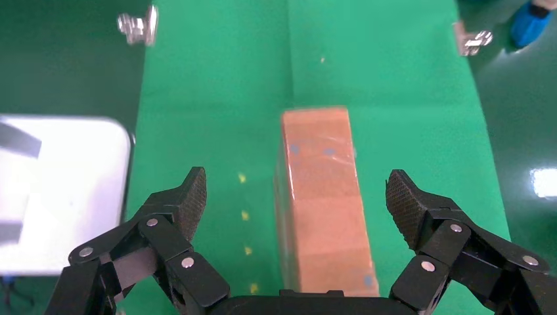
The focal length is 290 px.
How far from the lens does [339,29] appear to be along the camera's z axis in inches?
19.55

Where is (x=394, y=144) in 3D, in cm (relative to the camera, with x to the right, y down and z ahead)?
(17.9, -2.6, 44.9)

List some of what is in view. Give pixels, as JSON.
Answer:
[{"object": "box", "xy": [322, 197]}]

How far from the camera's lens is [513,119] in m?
0.460

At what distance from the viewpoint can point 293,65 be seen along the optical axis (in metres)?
0.477

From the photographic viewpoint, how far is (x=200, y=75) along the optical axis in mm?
472

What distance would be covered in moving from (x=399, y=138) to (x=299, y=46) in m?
0.227

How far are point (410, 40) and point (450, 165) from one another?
227mm

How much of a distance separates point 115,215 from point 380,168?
391mm

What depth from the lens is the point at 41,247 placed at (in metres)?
0.391

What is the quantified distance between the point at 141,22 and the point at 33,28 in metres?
0.195

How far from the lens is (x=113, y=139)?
17.14 inches

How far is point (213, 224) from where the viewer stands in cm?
40.9

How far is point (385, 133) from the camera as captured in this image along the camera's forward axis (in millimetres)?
452

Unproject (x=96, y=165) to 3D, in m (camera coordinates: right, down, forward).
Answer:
(-0.272, 0.007, 0.421)
